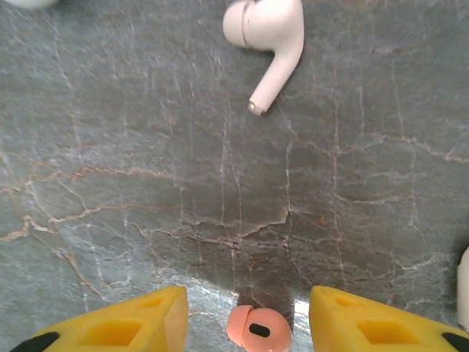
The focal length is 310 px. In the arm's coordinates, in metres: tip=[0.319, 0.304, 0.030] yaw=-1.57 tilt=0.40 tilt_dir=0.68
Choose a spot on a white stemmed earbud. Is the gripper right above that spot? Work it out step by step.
White stemmed earbud: pixel (268, 35)
Spot straight below the gripper: (257, 281)
Offset right in the picture ≈ 0.005 m
Offset up in the picture ≈ 0.076 m
Picture right, in the arm's axes = (cos(yaw), sin(yaw)) = (cos(-1.57), sin(-1.57)) = (0.001, -1.000)
Picture up, in the arm's axes = (-sin(yaw), cos(yaw)) = (1.000, 0.001)
Move = offset right × picture right + offset up × picture up = 0.005 × (0.001, -1.000) + 0.076 × (1.000, 0.001) = (0.076, -0.005) m
Target = tip + move = (0.319, 0.304) + (0.076, -0.005) = (0.395, 0.299) m
Length of the move = √(0.076² + (-0.005)²) = 0.076 m
Lined up (within 0.02 m)? 0.076 ≥ 0.02, so no
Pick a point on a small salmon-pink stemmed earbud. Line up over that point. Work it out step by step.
Small salmon-pink stemmed earbud: pixel (260, 334)
Spot straight below the gripper: (257, 281)
Offset right in the picture ≈ 0.004 m
Offset up in the picture ≈ -0.011 m
Picture right, in the arm's axes = (cos(yaw), sin(yaw)) = (cos(-1.57), sin(-1.57)) = (0.001, -1.000)
Picture up, in the arm's axes = (-sin(yaw), cos(yaw)) = (1.000, 0.001)
Move = offset right × picture right + offset up × picture up = 0.004 × (0.001, -1.000) + (-0.011) × (1.000, 0.001) = (-0.011, -0.004) m
Target = tip + move = (0.319, 0.304) + (-0.011, -0.004) = (0.308, 0.300) m
Length of the move = √((-0.011)² + (-0.004)²) = 0.012 m
Lined up already (within 0.02 m)? 0.012 < 0.02, so yes
